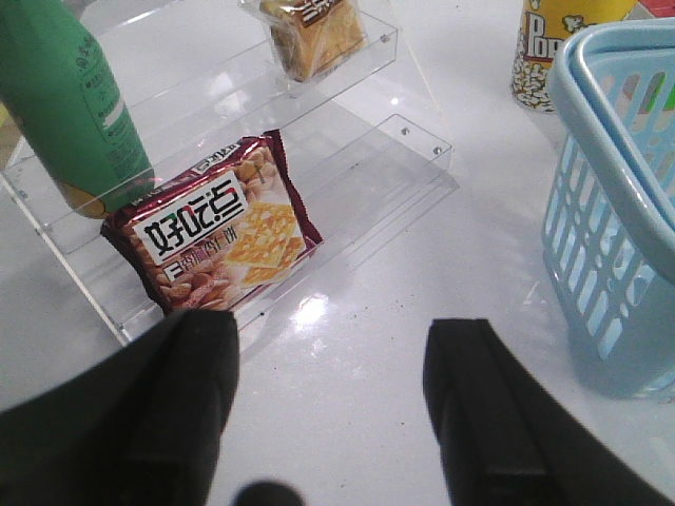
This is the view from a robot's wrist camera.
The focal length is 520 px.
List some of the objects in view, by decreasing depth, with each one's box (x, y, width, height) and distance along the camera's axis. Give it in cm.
- yellow can: [512, 0, 125, 112]; 51.7 cm
- packaged bread snack: [259, 0, 106, 81]; 42.1 cm
- packaged bread snack: [101, 131, 221, 182]; 38.9 cm
- blue plastic basket: [542, 19, 133, 376]; 33.4 cm
- green bottle: [0, 0, 153, 218]; 30.0 cm

